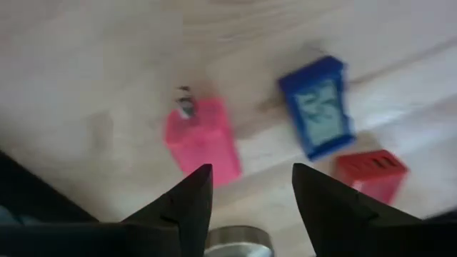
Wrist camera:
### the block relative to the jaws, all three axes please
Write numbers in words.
one inch left / zero inches up / one inch forward

